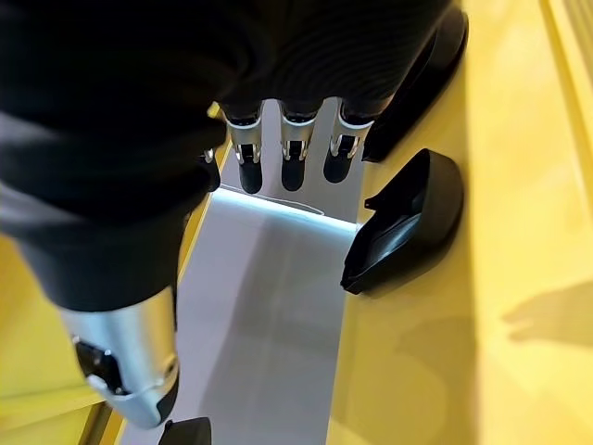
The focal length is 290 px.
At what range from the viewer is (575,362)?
0.409 feet

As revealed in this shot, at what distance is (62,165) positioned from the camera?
0.04 metres

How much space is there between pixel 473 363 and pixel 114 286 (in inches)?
8.14

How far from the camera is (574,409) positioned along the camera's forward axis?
0.12m

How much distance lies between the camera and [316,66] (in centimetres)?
6.8

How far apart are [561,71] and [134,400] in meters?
0.27

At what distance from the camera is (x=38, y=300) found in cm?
15.3

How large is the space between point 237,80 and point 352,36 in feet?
0.09

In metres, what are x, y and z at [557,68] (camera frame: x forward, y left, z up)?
(0.179, -0.171, 0.105)

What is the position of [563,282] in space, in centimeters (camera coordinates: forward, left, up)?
(14.1, -13.6, -2.2)

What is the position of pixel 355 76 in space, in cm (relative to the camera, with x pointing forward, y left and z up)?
(7.2, -1.8, 3.9)

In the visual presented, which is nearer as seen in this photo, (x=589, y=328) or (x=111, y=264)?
(x=111, y=264)

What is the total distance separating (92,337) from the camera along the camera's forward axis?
6.9 cm

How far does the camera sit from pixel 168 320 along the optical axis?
7.6 centimetres

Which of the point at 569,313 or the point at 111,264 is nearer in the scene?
the point at 111,264

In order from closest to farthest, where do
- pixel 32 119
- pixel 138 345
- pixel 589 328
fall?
1. pixel 32 119
2. pixel 138 345
3. pixel 589 328

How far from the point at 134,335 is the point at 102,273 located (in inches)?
0.80

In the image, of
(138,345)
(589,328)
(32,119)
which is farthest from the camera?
(589,328)

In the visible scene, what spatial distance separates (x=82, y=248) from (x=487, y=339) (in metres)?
0.21

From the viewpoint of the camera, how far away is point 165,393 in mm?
84

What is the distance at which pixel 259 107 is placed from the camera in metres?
0.14
